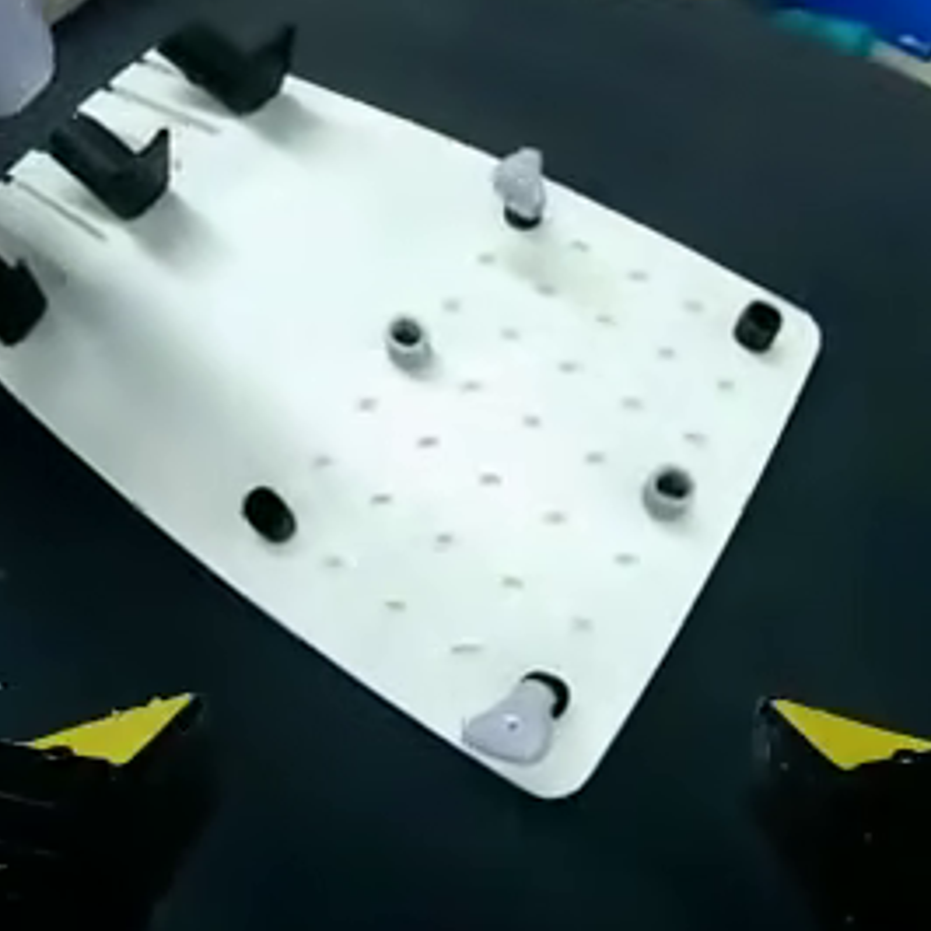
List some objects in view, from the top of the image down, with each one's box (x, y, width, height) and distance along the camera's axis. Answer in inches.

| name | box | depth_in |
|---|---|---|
| black plastic bracket | [158, 21, 136, 95] | 9.1 |
| black plastic bracket | [49, 116, 123, 104] | 8.1 |
| gray cylindrical nut | [385, 315, 45, 56] | 8.0 |
| gray cylindrical nut | [644, 466, 49, 56] | 7.2 |

